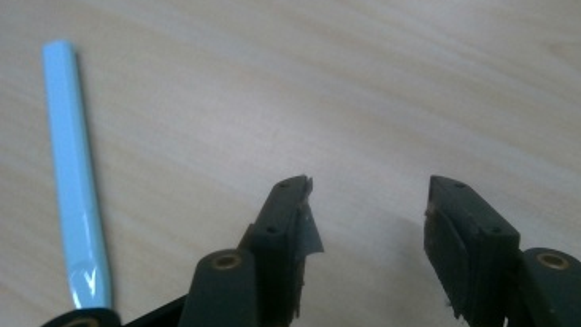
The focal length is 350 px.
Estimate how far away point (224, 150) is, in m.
0.142
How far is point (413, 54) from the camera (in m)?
0.154
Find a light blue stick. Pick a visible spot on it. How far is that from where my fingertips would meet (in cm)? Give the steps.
Where the fingertips would meet: pixel (363, 199), depth ≈ 11.2 cm
Light blue stick: pixel (88, 269), depth ≈ 12.5 cm
Forward = object depth - fingertip depth = 12.5 - 11.2 = 1.3 cm
Right of the fingertips ≈ -10.0 cm
Down from the fingertips ≈ 2.6 cm
Total distance = √(forward² + right² + down²) = √(1.3² + (-10.0)² + 2.6²) = 10.4 cm
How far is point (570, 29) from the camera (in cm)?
15.5
